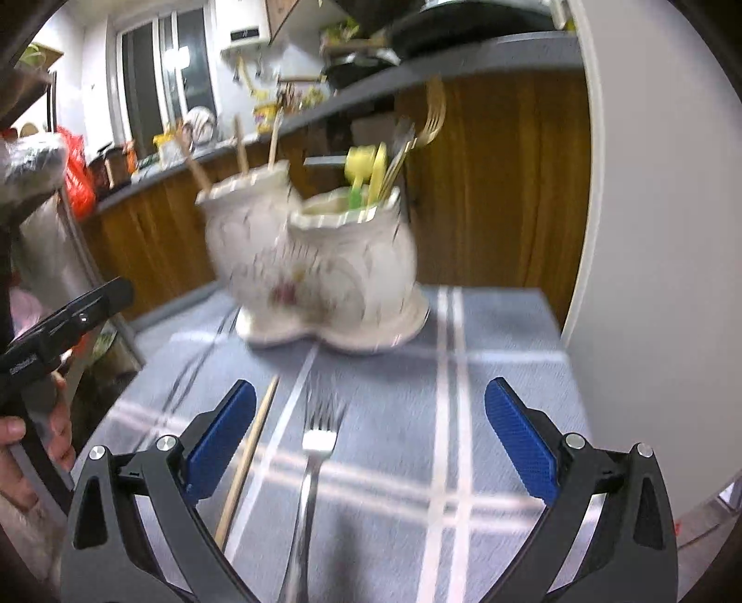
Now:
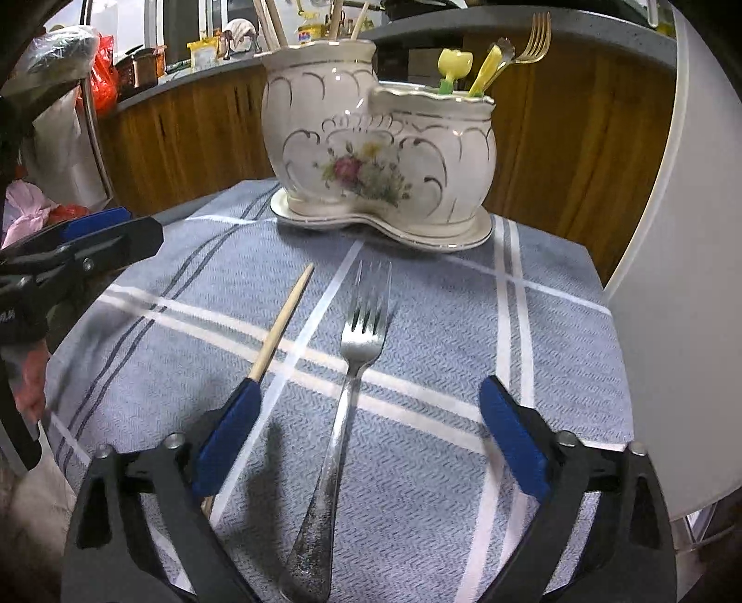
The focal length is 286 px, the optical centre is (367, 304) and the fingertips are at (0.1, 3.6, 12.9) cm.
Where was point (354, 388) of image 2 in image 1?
[314, 478]
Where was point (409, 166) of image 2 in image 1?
[330, 285]
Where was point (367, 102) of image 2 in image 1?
[287, 231]
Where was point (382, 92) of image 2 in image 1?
[294, 226]
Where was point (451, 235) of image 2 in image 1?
[388, 331]
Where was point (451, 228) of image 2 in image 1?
[386, 326]
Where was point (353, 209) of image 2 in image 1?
[303, 320]
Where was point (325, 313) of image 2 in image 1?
[290, 418]
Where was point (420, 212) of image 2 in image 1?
[352, 321]
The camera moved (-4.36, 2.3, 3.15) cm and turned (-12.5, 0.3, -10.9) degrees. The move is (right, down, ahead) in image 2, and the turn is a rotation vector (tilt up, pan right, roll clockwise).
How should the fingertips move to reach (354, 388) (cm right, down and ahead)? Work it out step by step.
In image 1: (314, 478)
Lens distortion: too large to triangulate
Estimated depth ≈ 13.7 cm
Right of the camera ≈ -0.6 cm
Down from the camera ≈ 4.2 cm
Offset = (right, down, depth) - fingertips = (-0.6, 4.2, 13.7) - (0.1, 3.6, 12.9) = (-0.7, 0.6, 0.8) cm
If I closed now, would that point be between the fingertips? maybe
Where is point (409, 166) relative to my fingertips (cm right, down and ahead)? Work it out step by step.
In image 1: (330, 285)
Lens distortion: small
With the camera's turn undone = (330, 285) rotated by (12.5, -0.3, 10.9) degrees = (337, 213)
Parallax in x = 337 - 409 = -72 px
Pixels from centre = 337 - 367 = -30 px
Depth = (focal length · move right - pixels from centre · move ahead) / parallax = (286 · (-4.36) - (-30) · 3.15) / (-72) = (-1246.96 - (-94.5)) / (-72) = -1152.46 / (-72) = 16.0 cm
Right of the camera ≈ 2.6 cm
Down from the camera ≈ -8.4 cm
Offset = (right, down, depth) - fingertips = (2.6, -8.4, 16.0) - (0.1, 3.6, 12.9) = (2.5, -12.0, 3.1) cm
If I closed now, would that point be between the fingertips? no
